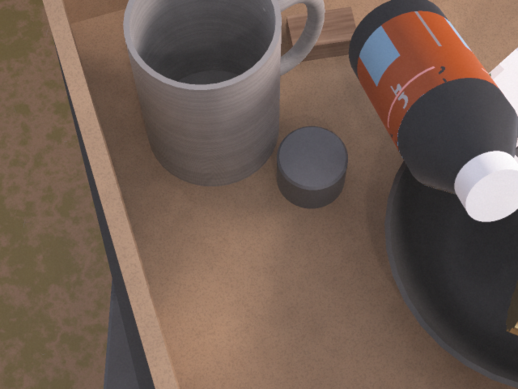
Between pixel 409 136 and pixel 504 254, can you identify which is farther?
pixel 504 254

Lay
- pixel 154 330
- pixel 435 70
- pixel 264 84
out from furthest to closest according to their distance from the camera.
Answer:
pixel 264 84 > pixel 435 70 > pixel 154 330

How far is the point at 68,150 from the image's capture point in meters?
1.523

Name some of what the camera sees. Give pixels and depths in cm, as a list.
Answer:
- bottle [439,105]: 45.9 cm
- block [329,36]: 62.2 cm

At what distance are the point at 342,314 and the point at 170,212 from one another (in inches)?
4.58

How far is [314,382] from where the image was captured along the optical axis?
55.0cm

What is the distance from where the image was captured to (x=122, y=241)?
45.9cm

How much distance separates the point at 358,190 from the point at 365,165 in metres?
0.017

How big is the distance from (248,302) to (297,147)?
9.2cm

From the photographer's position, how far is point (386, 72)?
0.496m

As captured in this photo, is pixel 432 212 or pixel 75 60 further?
pixel 432 212

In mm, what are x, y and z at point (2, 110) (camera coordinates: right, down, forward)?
(-392, -128, 1552)

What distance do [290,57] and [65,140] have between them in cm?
98.3

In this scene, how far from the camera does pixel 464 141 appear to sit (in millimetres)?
453

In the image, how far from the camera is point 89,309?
55.90 inches

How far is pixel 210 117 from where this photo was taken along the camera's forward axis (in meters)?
0.521

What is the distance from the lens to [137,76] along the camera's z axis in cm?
51.9

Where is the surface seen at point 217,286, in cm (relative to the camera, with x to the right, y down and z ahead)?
(-2.4, 5.2, 57.3)
